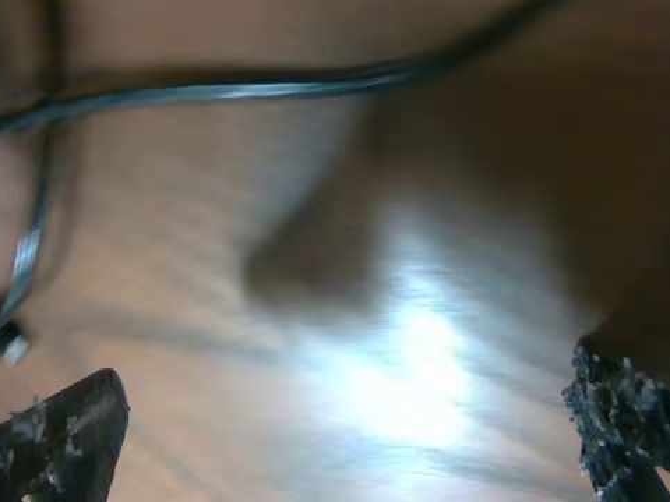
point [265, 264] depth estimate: 0.113 m.
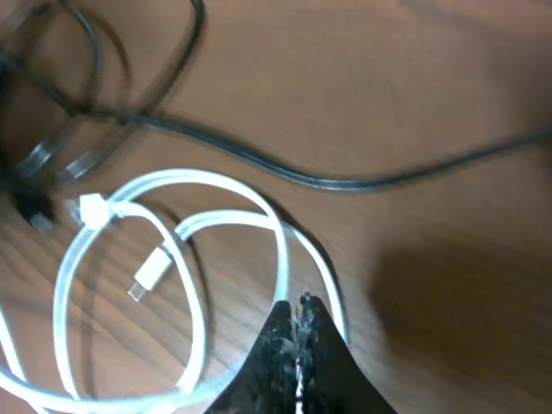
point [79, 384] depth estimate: 0.171 m.
